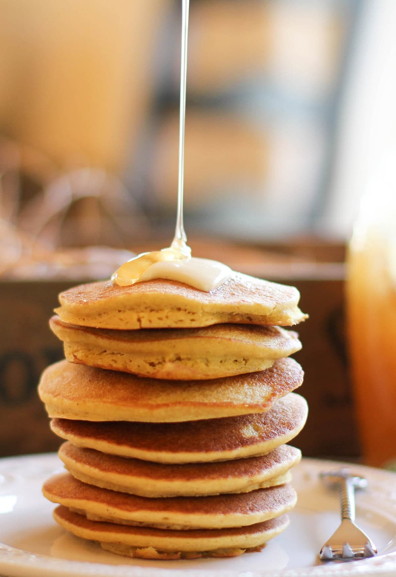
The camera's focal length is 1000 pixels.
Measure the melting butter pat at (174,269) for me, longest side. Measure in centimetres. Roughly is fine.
5 centimetres
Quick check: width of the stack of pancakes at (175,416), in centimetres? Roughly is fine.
11 centimetres
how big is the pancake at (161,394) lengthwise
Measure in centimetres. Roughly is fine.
10 centimetres
